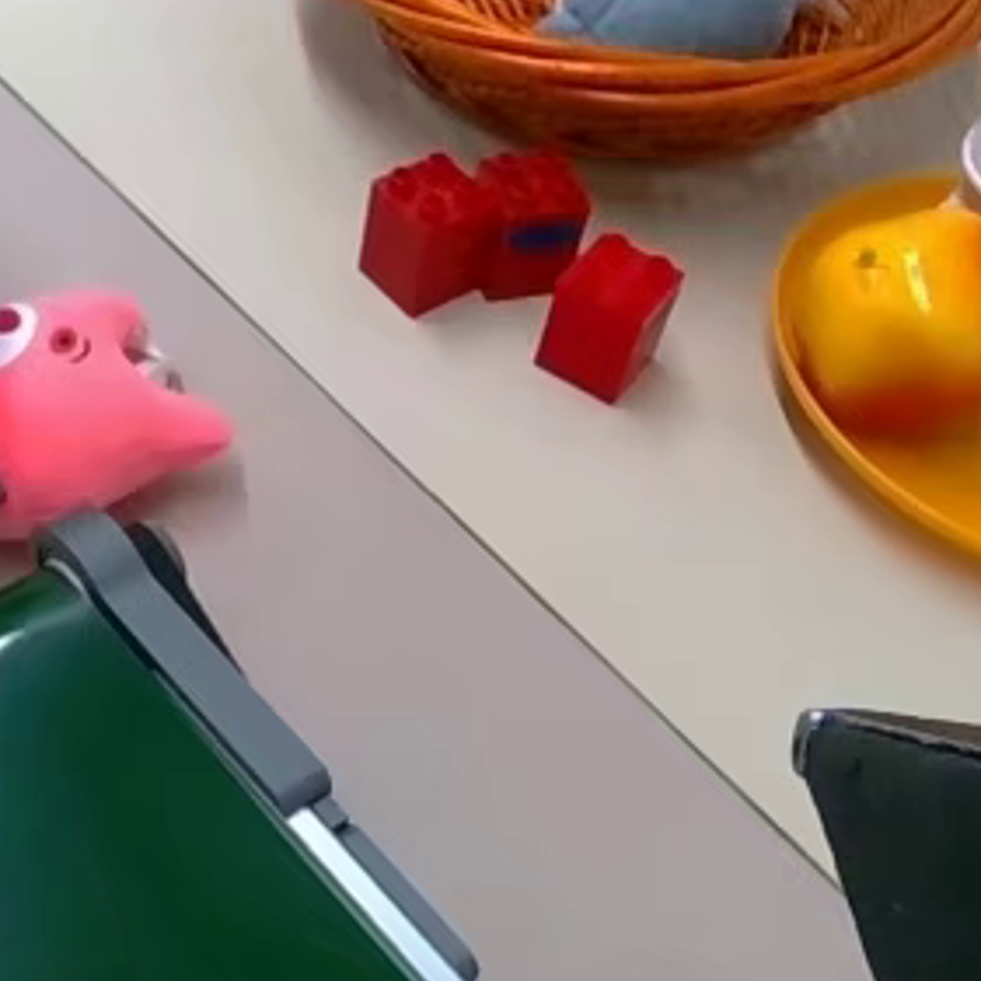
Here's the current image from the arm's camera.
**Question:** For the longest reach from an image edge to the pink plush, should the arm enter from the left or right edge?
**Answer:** Right.

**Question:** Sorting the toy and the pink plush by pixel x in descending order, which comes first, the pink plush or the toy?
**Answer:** The toy.

